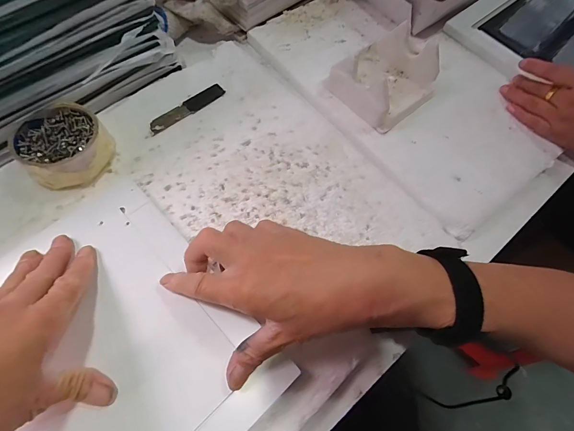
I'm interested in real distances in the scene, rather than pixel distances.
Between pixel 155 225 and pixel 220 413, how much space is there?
0.175 m

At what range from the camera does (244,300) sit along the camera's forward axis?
0.231 metres

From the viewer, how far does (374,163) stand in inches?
15.02

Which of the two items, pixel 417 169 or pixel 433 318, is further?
pixel 417 169

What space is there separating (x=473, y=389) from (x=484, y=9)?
1.052 m

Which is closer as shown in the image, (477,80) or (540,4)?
(477,80)

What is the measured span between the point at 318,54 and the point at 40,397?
0.464m

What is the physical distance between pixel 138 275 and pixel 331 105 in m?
0.298

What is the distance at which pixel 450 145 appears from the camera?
1.304 ft

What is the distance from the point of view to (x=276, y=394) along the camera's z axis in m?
0.263

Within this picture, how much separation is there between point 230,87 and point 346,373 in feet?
1.151

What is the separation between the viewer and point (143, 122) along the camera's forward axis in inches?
15.19

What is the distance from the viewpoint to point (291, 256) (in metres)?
0.237

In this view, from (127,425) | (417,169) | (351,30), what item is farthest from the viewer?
(351,30)

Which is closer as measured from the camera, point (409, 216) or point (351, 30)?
point (409, 216)

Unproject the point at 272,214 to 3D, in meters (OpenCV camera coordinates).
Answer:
(-0.015, -0.001, 0.347)

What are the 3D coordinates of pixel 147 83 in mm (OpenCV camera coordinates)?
(-175, -166, 413)

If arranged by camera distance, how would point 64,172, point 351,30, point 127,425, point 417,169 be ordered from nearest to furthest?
point 127,425, point 64,172, point 417,169, point 351,30

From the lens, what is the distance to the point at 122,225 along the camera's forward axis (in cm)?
31.7

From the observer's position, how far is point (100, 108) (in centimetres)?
38.0

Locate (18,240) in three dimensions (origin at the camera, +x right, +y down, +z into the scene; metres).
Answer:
(-0.260, 0.024, 0.318)

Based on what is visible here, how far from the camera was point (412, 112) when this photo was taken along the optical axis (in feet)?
1.348

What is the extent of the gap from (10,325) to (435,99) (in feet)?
1.578
